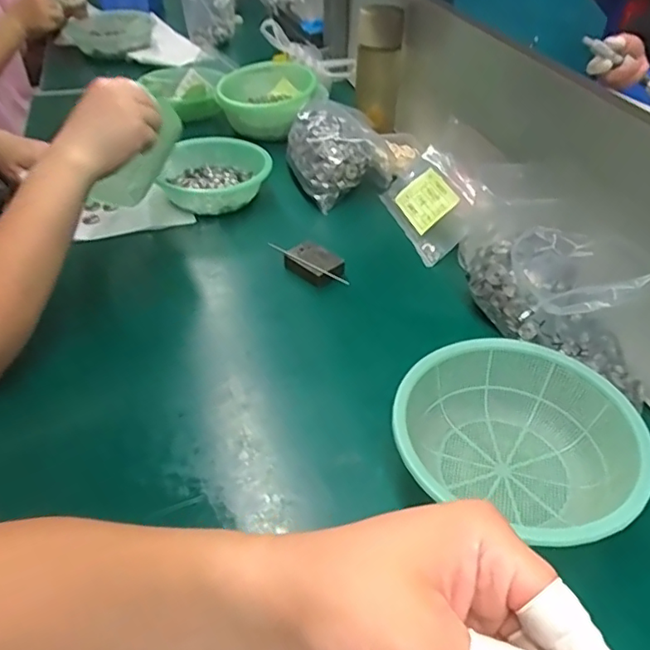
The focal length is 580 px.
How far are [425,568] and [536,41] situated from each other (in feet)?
3.275

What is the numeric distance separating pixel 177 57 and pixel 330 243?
3.077 feet

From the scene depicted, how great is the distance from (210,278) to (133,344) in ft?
0.384

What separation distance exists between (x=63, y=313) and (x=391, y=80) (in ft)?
2.055

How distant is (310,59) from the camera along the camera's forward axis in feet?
3.520

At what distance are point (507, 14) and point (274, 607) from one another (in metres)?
0.984

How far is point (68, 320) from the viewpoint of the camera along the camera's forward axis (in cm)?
62.5

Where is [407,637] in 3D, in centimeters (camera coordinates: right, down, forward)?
(2.7, 10.3, 19.1)

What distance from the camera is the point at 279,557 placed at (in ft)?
0.750

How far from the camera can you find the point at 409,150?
94.6cm

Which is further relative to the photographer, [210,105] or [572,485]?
[210,105]

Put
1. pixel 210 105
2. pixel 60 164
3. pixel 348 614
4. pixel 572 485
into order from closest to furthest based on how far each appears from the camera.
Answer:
pixel 348 614 < pixel 572 485 < pixel 60 164 < pixel 210 105

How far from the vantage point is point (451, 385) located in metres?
0.528

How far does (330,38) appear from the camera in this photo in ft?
3.998

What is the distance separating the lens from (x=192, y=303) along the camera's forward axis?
0.678 metres

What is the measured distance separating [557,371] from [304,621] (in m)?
0.373

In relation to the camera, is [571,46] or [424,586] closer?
[424,586]

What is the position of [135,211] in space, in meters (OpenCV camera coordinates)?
(-0.259, -0.154, 0.789)

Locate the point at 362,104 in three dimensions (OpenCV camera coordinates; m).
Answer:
(0.063, -0.365, 0.960)

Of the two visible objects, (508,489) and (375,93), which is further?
(375,93)

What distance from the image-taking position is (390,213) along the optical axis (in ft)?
2.689

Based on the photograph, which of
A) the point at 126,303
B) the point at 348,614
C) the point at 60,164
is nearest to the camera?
the point at 348,614

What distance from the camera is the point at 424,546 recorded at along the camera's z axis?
0.700ft
